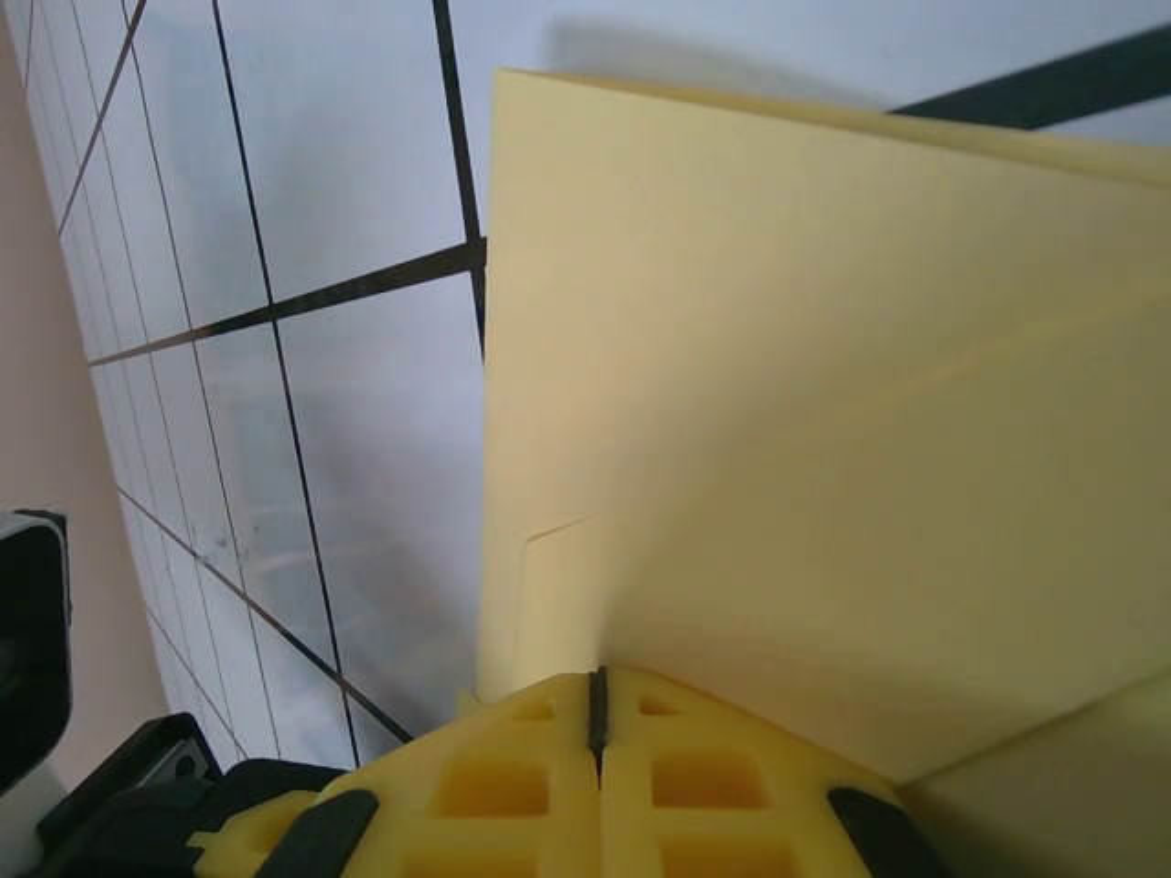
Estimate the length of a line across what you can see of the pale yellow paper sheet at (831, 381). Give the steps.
Physical size ≈ 5.8 cm
Opposite edges: (820, 742), (841, 111)
Apparent size = √((841 - 820)² + (742 - 111)²) = 631 px
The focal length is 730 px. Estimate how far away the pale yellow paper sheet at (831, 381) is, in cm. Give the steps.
Distance = focal length · physical size / apparent size = 730 · 5.8 / 631 = 6.7 cm
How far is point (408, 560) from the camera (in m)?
0.143
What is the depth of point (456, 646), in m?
0.133
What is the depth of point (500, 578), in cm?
11.4
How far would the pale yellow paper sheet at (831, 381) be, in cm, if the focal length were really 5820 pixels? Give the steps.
Distance = focal length · physical size / apparent size = 5820 · 5.8 / 631 = 53.5 cm
